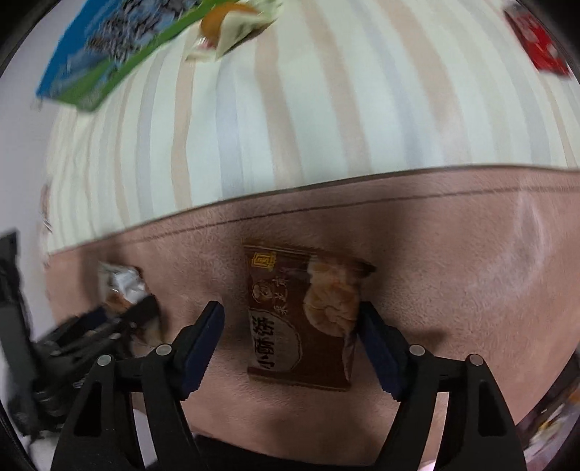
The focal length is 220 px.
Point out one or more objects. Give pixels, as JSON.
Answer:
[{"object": "brown snack packet", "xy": [305, 319]}, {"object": "red packet", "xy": [537, 54]}]

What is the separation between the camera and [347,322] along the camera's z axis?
0.284ft
